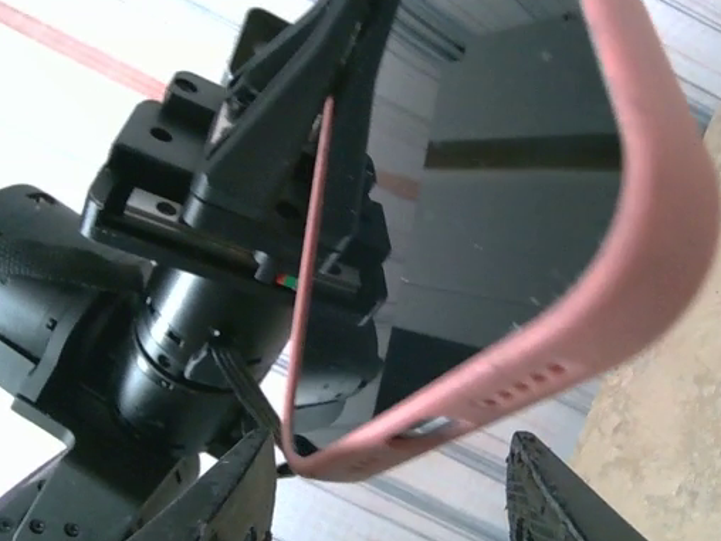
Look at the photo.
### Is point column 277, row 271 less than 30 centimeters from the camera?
Yes

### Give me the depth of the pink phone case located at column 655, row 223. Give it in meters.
About 0.055 meters

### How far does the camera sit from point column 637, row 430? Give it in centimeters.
About 49.2 centimeters

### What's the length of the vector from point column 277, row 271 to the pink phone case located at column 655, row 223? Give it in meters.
About 0.120 meters

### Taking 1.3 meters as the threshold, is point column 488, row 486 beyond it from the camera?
No

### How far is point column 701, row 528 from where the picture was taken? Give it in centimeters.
About 36.7 centimeters

